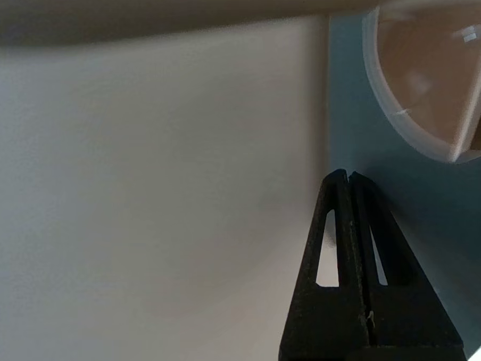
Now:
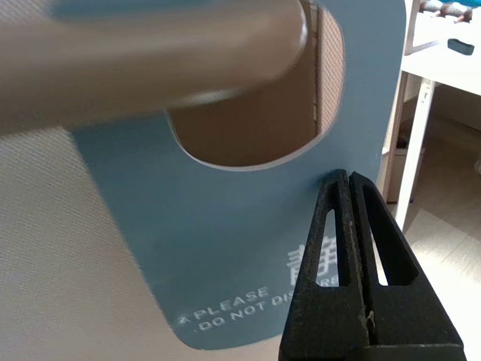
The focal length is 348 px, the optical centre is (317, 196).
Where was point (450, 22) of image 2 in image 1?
out of view
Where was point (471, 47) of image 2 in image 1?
out of view
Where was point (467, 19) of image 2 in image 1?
out of view
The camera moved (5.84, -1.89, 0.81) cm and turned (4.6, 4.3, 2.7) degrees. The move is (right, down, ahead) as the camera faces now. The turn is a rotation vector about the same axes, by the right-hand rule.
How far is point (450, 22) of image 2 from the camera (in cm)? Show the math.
In image 1: out of view, so can't triangulate
Depth by eye ~ 116.3 cm
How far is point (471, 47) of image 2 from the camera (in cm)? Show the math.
In image 1: out of view, so can't triangulate
Depth by eye ~ 96.3 cm
